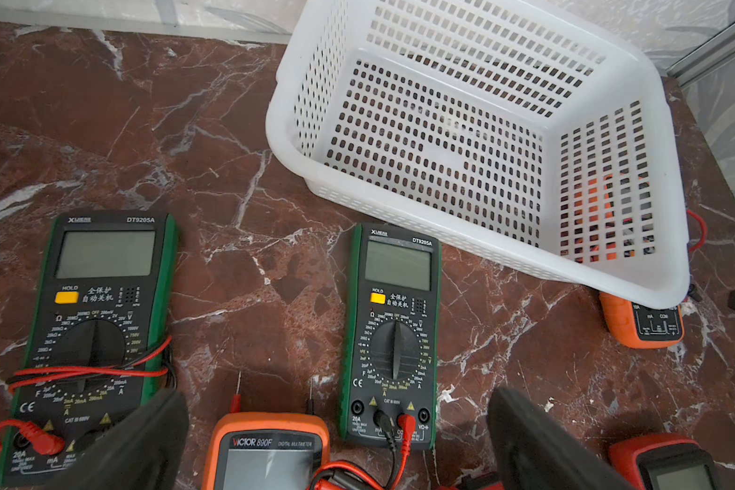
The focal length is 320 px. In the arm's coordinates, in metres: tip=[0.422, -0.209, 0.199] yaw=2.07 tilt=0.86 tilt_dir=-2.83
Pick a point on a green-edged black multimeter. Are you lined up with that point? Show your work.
Green-edged black multimeter: pixel (396, 257)
Spot straight below the gripper: (290, 374)
Error right in the image: about 0.091 m
Error up in the image: about 0.093 m
Image right, in the arm's axes = (cos(yaw), sin(yaw)) = (cos(2.07), sin(2.07)) = (-0.479, 0.878)
Image up, in the arm's axes = (-sin(yaw), cos(yaw)) = (-0.878, -0.479)
Move = error right * image right + error up * image up = 0.091 * (-0.479, 0.878) + 0.093 * (-0.878, -0.479) = (-0.125, 0.035) m
Target = tip + move = (0.422, -0.209) + (-0.125, 0.035) = (0.297, -0.174) m
Length of the move = sqrt((-0.125)^2 + 0.035^2) = 0.130 m
Lined up (within 0.02 m)? 0.130 >= 0.02, so no
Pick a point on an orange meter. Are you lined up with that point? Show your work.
Orange meter: pixel (268, 451)
Spot straight below the gripper: (290, 374)
Error right in the image: about -0.016 m
Error up in the image: about -0.042 m
Image right, in the arm's axes = (cos(yaw), sin(yaw)) = (cos(2.07), sin(2.07)) = (-0.479, 0.878)
Image up, in the arm's axes = (-sin(yaw), cos(yaw)) = (-0.878, -0.479)
Move = error right * image right + error up * image up = -0.016 * (-0.479, 0.878) + (-0.042) * (-0.878, -0.479) = (0.045, 0.006) m
Target = tip + move = (0.422, -0.209) + (0.045, 0.006) = (0.467, -0.203) m
Length of the move = sqrt(0.045^2 + 0.006^2) = 0.045 m
Lined up (within 0.02 m)? 0.045 >= 0.02, so no
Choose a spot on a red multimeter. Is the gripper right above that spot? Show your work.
Red multimeter: pixel (662, 463)
Spot straight below the gripper: (290, 374)
Error right in the image: about 0.325 m
Error up in the image: about -0.069 m
Image right, in the arm's axes = (cos(yaw), sin(yaw)) = (cos(2.07), sin(2.07)) = (-0.479, 0.878)
Image up, in the arm's axes = (-sin(yaw), cos(yaw)) = (-0.878, -0.479)
Move = error right * image right + error up * image up = 0.325 * (-0.479, 0.878) + (-0.069) * (-0.878, -0.479) = (-0.095, 0.318) m
Target = tip + move = (0.422, -0.209) + (-0.095, 0.318) = (0.327, 0.109) m
Length of the move = sqrt((-0.095)^2 + 0.318^2) = 0.332 m
Lined up (within 0.02 m)? 0.332 >= 0.02, so no
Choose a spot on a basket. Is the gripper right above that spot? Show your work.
Basket: pixel (462, 112)
Spot straight below the gripper: (290, 374)
Error right in the image: about 0.195 m
Error up in the image: about 0.275 m
Image right, in the arm's axes = (cos(yaw), sin(yaw)) = (cos(2.07), sin(2.07)) = (-0.479, 0.878)
Image up, in the arm's axes = (-sin(yaw), cos(yaw)) = (-0.878, -0.479)
Move = error right * image right + error up * image up = 0.195 * (-0.479, 0.878) + 0.275 * (-0.878, -0.479) = (-0.335, 0.039) m
Target = tip + move = (0.422, -0.209) + (-0.335, 0.039) = (0.087, -0.170) m
Length of the move = sqrt((-0.335)^2 + 0.039^2) = 0.337 m
Lined up (within 0.02 m)? 0.337 >= 0.02, so no
